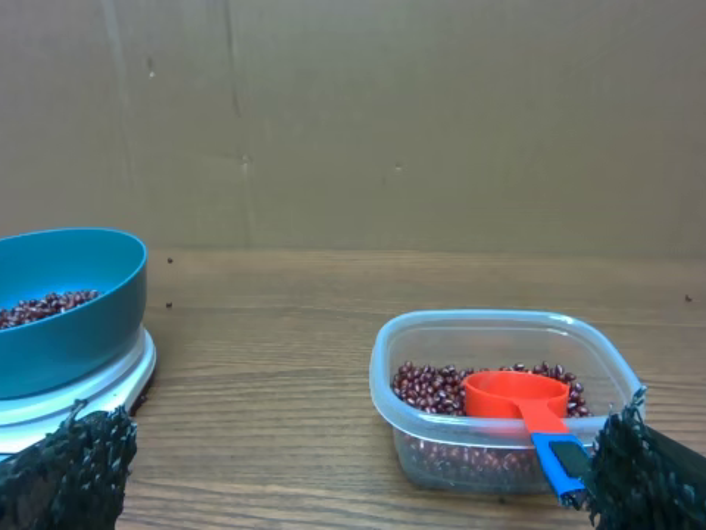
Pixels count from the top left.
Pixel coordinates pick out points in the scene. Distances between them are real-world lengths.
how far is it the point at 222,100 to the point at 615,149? ~470 mm
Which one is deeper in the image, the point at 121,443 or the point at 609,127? the point at 609,127
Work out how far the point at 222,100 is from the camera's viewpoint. ~565 mm
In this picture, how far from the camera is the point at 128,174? ~613 mm
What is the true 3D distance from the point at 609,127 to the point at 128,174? ~591 mm
